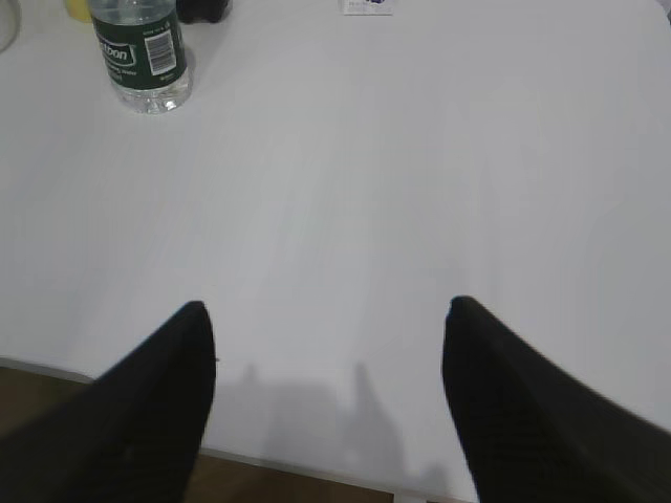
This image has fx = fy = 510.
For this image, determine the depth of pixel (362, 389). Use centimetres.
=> Roughly 28.1 centimetres from the viewpoint.
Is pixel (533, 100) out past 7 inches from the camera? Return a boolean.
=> true
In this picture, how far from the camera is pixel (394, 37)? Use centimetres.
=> 47.2 centimetres from the camera.
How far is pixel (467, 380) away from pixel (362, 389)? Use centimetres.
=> 18.5 centimetres
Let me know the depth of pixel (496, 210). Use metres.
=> 0.361 metres or so.
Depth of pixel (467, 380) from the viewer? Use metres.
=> I'd estimate 0.105 metres.
